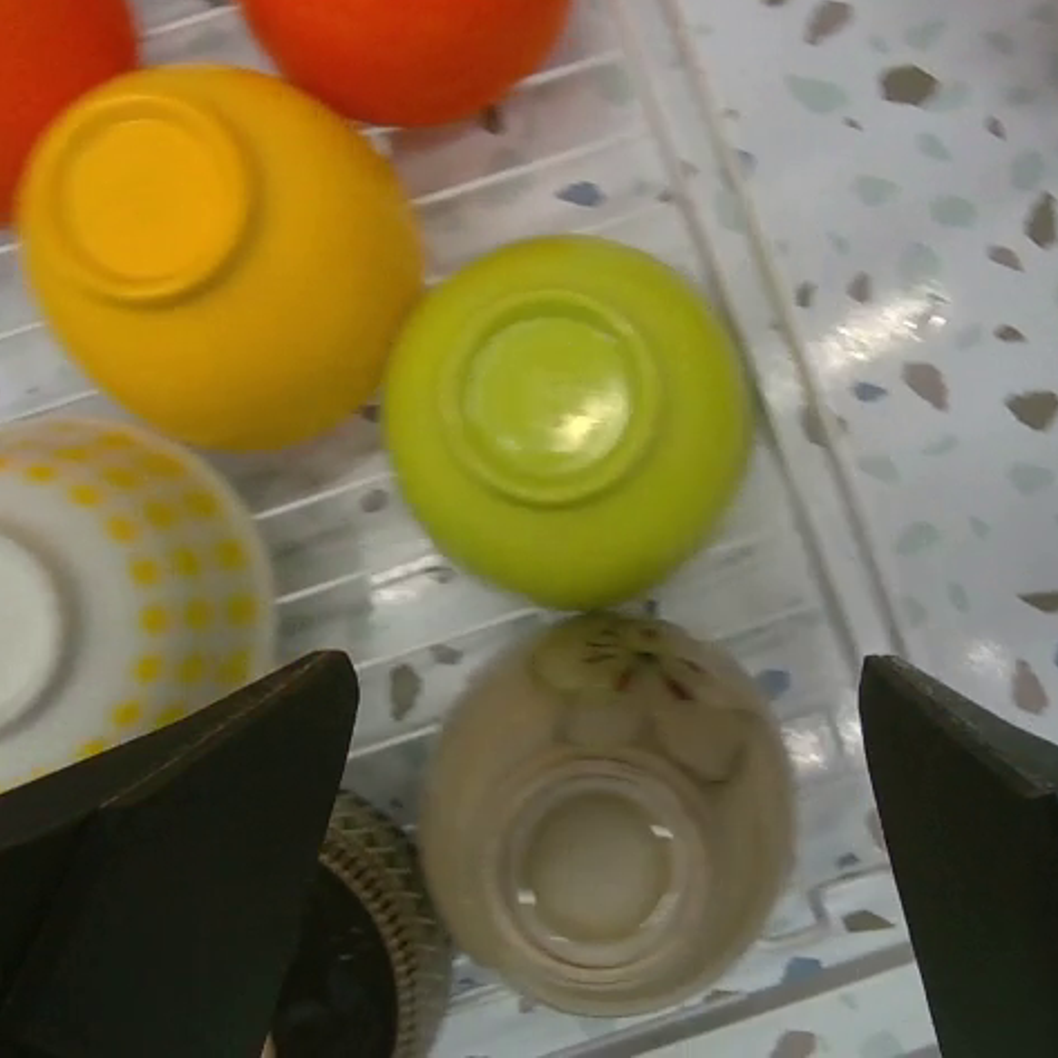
Camera distance of the lime green bowl (centimetres)?
21.0
How far is the lime green bowl located at column 567, row 414 to the dish rack located at column 607, row 142 (centimetres)?
15.5
How wide must the gripper open to fit around the lime green bowl (centimetres)?
9.4
